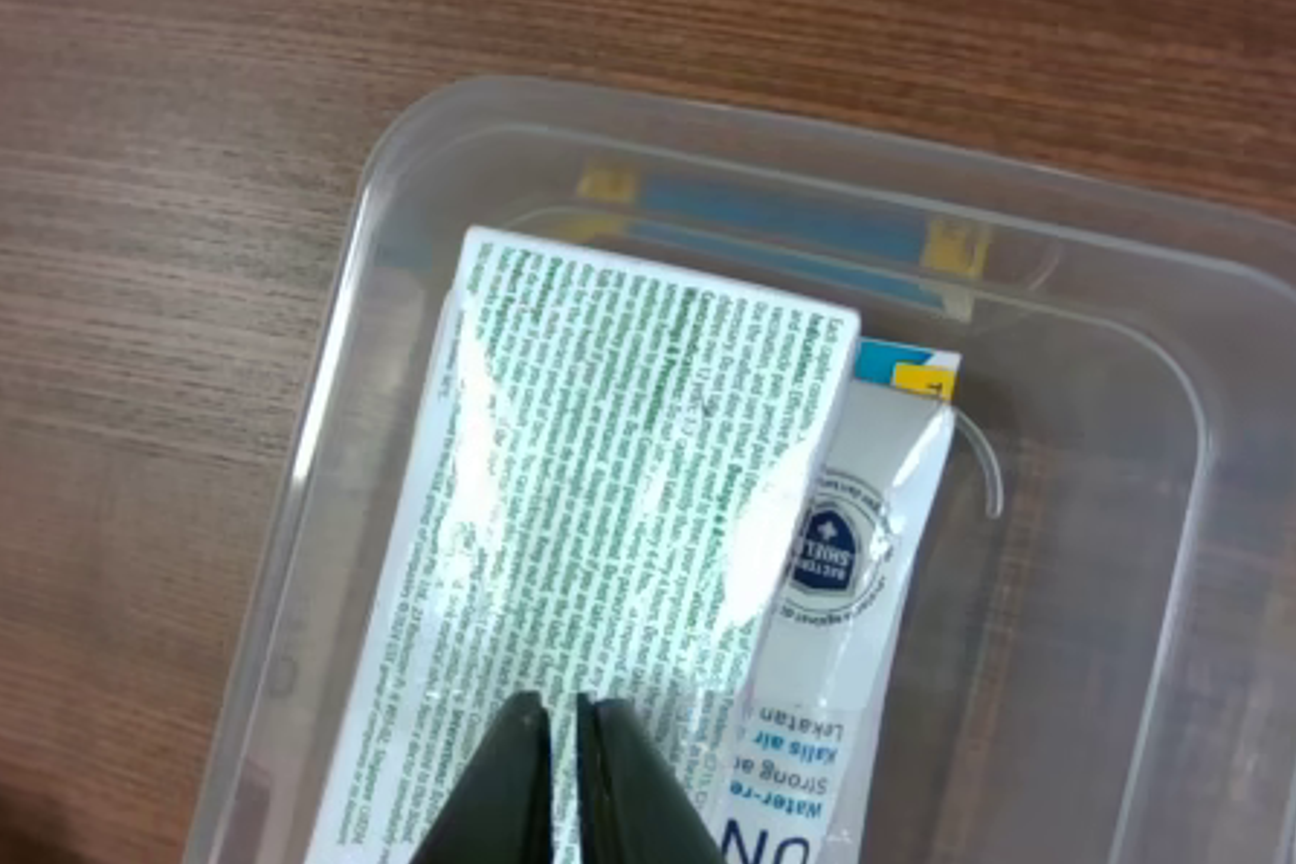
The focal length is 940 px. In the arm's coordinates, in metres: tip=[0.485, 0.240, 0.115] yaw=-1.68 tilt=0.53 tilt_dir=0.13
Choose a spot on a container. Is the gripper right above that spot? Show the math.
Container: at (1132, 645)
Where the gripper would land: (660, 590)
Offset right in the picture ≈ 0.102 m
Offset up in the picture ≈ -0.010 m
Picture right, in the arm's axes = (cos(yaw), sin(yaw)) = (cos(-1.68), sin(-1.68)) = (-0.109, -0.994)
Picture up, in the arm's axes = (-sin(yaw), cos(yaw)) = (0.994, -0.109)
Move = offset right × picture right + offset up × picture up = 0.102 × (-0.109, -0.994) + (-0.010) × (0.994, -0.109) = (-0.021, -0.100) m
Goal = tip + move = (0.485, 0.240) + (-0.021, -0.100) = (0.464, 0.140) m
Length of the move = √((-0.021)² + (-0.100)²) = 0.102 m
Lined up (within 0.02 m)? 0.102 ≥ 0.02, so no
